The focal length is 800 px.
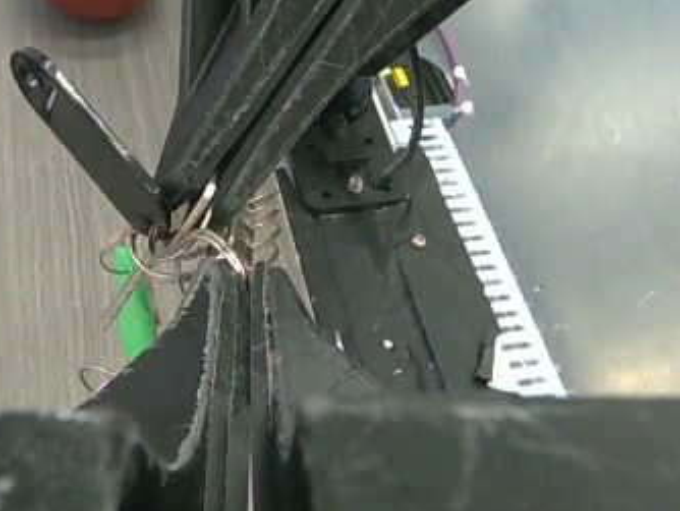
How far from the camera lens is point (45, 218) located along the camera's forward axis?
47.2 centimetres

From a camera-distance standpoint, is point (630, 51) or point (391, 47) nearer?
point (391, 47)

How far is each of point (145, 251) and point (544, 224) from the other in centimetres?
40.5

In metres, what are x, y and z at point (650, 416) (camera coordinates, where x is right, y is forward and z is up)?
(0.014, 0.037, -0.007)

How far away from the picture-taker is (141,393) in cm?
8.5

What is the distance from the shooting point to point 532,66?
0.616 m

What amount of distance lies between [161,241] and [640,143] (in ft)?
1.647

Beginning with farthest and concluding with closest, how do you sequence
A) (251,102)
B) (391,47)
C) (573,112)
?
1. (573,112)
2. (391,47)
3. (251,102)

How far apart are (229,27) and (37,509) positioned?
165mm

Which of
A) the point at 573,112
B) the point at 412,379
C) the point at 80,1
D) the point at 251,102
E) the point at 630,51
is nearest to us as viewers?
the point at 251,102

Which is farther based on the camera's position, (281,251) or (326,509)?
(281,251)

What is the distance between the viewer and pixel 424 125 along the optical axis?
567 mm

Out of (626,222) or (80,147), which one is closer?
(80,147)

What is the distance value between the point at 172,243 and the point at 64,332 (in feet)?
0.991

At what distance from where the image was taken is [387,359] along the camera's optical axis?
0.459m

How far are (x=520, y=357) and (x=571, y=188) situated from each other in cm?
14.1

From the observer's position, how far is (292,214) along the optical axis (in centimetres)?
50.4

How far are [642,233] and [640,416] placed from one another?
53.6 centimetres

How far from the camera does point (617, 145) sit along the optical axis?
1.914 ft

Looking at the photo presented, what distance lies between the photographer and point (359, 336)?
0.465 m

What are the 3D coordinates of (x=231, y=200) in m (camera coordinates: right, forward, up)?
(-0.021, 0.156, 0.011)

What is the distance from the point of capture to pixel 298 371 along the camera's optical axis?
3.66 inches

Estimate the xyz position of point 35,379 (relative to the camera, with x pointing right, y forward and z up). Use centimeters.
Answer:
(-16.1, 41.6, -6.6)
